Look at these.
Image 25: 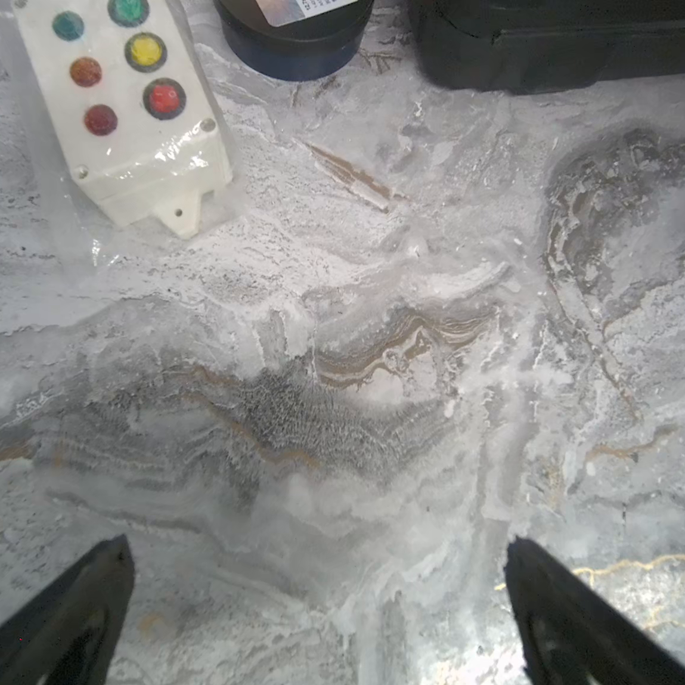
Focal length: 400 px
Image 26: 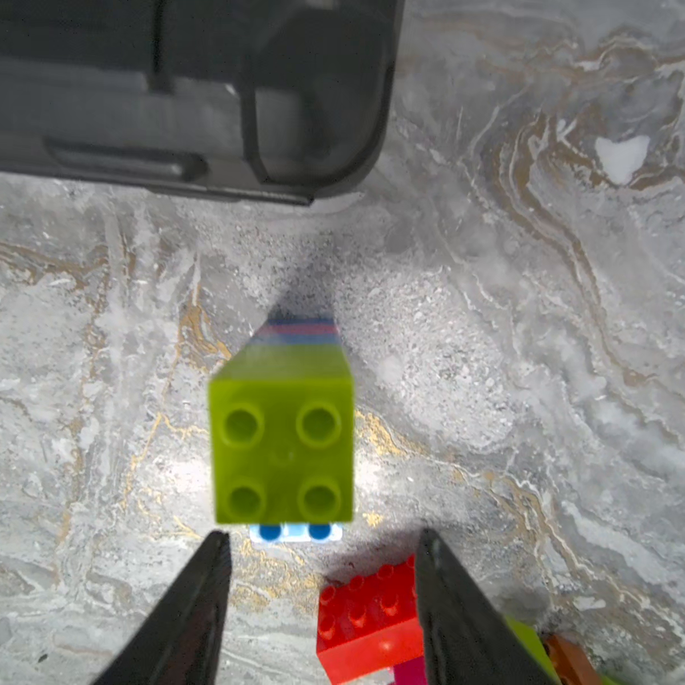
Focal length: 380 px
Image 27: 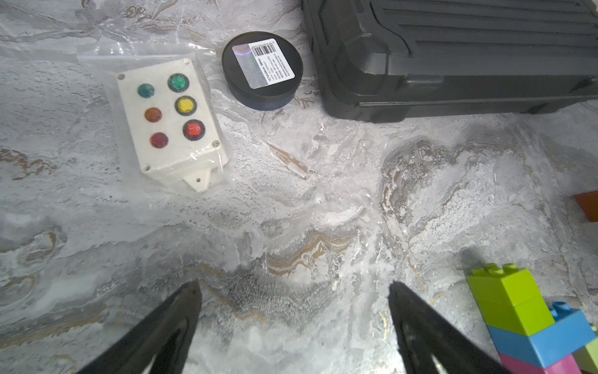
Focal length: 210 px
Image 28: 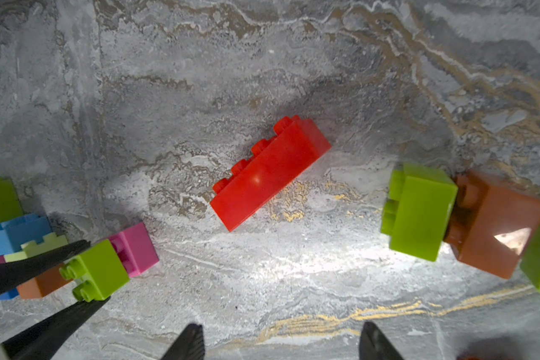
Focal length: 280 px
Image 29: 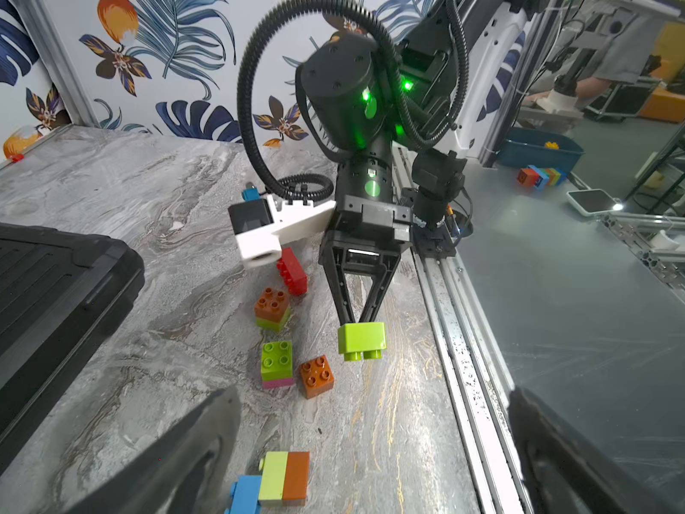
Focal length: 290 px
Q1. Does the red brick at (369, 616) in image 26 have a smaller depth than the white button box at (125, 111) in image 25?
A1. No

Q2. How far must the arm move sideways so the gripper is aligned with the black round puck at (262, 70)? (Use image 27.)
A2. 3.2 cm left

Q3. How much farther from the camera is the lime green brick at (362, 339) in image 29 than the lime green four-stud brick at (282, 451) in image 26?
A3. 15.1 cm

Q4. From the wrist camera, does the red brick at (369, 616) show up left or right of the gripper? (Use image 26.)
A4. Right

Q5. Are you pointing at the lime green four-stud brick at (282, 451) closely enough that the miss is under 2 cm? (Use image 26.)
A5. No

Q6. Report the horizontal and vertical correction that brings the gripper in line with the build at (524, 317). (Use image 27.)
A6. 17.6 cm right / 7.4 cm down

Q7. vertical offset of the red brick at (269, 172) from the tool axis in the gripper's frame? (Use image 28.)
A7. 3.0 cm up

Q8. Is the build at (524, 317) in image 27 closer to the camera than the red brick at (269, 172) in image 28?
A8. No

